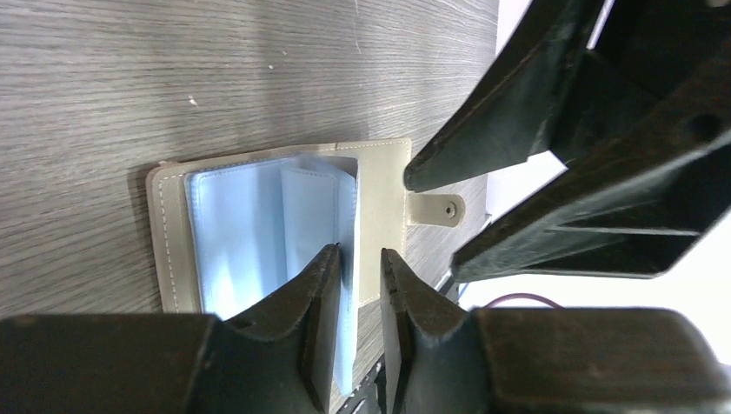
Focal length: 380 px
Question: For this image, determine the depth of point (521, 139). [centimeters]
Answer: 16.8 centimeters

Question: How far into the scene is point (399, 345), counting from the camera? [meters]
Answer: 0.073 meters

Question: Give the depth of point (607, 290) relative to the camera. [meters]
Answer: 0.584 meters

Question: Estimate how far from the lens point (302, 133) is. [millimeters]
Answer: 192 millimeters

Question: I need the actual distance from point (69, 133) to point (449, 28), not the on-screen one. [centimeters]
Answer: 33.8 centimeters

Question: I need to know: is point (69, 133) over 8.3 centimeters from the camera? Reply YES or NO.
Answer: YES

